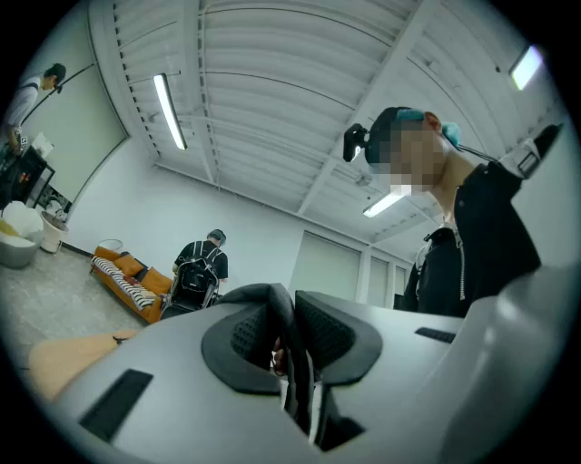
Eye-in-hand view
**Question:** depth from camera for point (395, 252)
1: 2.07 m
2: 2.92 m
**Answer:** 2: 2.92 m

**Question:** I need the actual distance from point (358, 165) to point (239, 192), not the on-screen one.
1: 2.08 m
2: 1.24 m
3: 0.74 m
4: 3.48 m
**Answer:** 1: 2.08 m

**Question:** Where along the depth axis is point (239, 192), counting from the camera?
1: 1.77 m
2: 0.88 m
3: 1.25 m
4: 2.51 m
**Answer:** 4: 2.51 m

**Question:** How much distance lies between point (300, 209) and point (259, 223), point to point?
1: 0.51 m
2: 0.81 m
**Answer:** 2: 0.81 m

**Question:** Would you say point (259, 223) or point (292, 172) is farther from the camera?
1: point (292, 172)
2: point (259, 223)
**Answer:** 2: point (259, 223)

